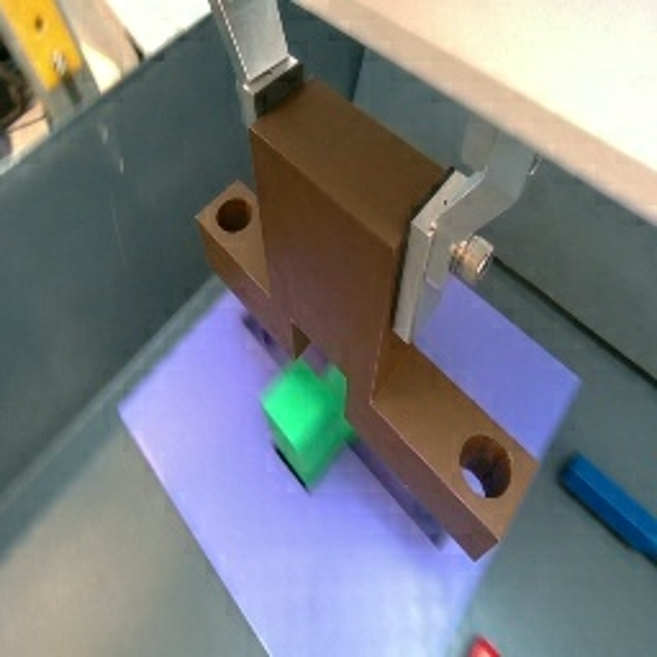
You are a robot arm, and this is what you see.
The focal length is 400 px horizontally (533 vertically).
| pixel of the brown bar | (411, 437) |
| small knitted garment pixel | Not visible |
